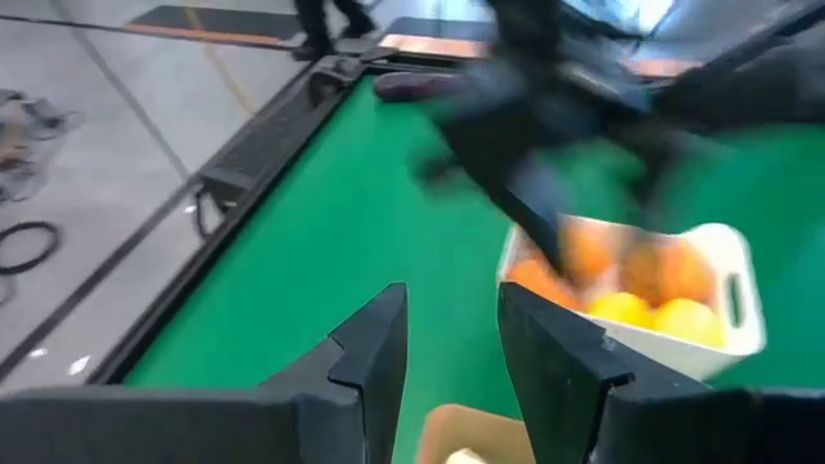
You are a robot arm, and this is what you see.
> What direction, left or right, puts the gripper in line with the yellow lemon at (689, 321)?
Right
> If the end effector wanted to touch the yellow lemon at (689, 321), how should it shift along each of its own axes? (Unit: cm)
Right 21.7 centimetres, down 13.0 centimetres, forward 20.6 centimetres
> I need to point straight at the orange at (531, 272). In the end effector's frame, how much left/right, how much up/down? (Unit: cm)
Right 9.5 centimetres, down 10.7 centimetres
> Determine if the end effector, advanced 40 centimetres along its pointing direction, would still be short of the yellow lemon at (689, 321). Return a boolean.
False
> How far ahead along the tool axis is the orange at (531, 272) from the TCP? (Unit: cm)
25.2 centimetres
